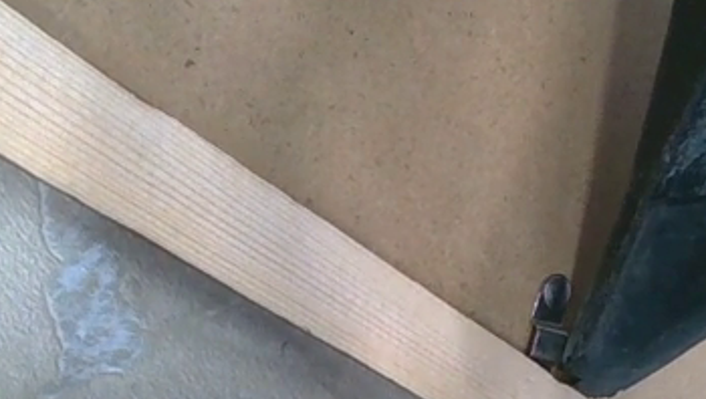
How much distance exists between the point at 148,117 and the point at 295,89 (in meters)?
0.025

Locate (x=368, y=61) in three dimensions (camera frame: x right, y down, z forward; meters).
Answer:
(0.003, -0.020, 0.131)

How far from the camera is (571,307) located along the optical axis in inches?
6.10

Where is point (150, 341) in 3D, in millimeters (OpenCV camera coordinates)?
(-30, 21, 130)

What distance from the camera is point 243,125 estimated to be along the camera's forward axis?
12.3 cm

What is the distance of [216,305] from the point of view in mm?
134

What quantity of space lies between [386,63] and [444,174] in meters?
0.020

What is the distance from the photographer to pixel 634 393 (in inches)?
6.57

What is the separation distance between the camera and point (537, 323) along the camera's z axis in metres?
0.151

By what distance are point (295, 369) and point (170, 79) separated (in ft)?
0.168

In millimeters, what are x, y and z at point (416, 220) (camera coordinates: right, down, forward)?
(10, 4, 138)

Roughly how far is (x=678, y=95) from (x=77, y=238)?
86mm

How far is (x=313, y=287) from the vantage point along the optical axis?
12.1 centimetres

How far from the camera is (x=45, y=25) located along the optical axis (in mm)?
111

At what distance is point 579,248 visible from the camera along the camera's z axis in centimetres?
15.5

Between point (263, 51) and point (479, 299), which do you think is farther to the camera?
point (479, 299)

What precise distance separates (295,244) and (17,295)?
3.8cm

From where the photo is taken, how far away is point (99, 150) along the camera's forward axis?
107 mm

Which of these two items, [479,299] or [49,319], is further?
[479,299]

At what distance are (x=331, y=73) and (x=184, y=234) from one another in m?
0.033
